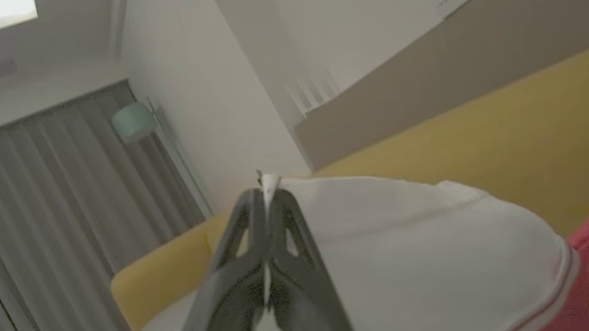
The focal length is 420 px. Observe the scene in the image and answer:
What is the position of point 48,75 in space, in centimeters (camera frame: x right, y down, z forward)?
(-194.6, -71.8, 319.7)

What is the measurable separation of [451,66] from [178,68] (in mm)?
1819

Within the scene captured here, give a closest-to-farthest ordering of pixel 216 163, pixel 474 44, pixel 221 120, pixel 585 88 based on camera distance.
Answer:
pixel 585 88, pixel 474 44, pixel 221 120, pixel 216 163

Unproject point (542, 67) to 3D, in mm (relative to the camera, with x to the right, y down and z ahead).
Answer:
(537, -213, 945)

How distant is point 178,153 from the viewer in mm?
3291

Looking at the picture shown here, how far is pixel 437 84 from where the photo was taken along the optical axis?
1177mm

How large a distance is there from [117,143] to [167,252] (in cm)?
132.9

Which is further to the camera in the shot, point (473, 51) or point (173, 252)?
point (173, 252)

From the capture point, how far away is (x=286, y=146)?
1.941m

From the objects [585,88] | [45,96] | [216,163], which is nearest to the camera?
[585,88]

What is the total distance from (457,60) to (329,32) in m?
0.778

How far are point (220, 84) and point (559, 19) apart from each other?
1.574 meters

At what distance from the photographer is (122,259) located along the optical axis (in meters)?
3.187

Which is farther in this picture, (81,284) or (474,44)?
(81,284)

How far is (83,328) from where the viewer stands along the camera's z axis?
9.692 feet

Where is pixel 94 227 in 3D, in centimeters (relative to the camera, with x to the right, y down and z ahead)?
(-155.4, 48.0, 315.7)

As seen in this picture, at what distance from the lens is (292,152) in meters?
1.905

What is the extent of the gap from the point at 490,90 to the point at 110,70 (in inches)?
124.94

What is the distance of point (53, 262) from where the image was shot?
9.749 feet

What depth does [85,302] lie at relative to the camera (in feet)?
9.850

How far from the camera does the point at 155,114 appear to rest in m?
3.271

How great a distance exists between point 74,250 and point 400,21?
9.197 feet
